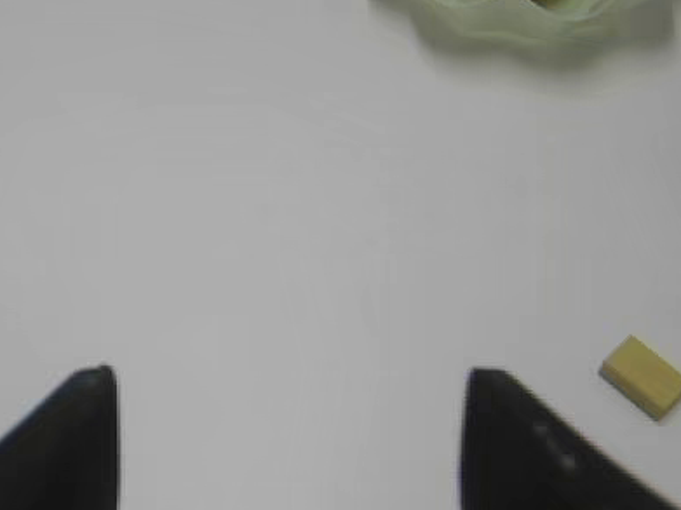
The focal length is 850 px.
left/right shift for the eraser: right by 16.0 centimeters
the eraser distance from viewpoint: 38.0 centimeters
